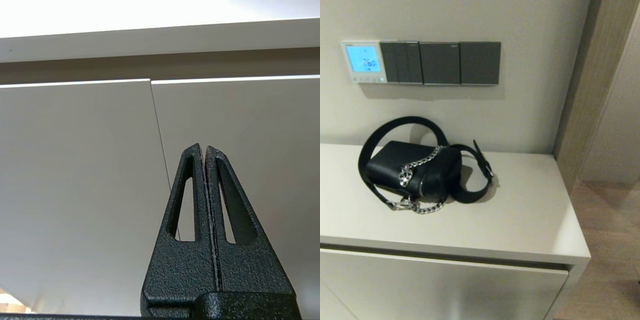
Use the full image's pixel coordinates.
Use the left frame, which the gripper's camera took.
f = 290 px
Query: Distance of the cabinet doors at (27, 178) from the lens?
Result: 0.415 m
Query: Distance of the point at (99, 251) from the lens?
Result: 0.552 m
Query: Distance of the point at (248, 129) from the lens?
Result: 0.305 m
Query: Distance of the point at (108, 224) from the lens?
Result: 0.479 m
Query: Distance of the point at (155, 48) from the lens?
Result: 0.261 m
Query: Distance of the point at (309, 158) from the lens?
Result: 0.321 m
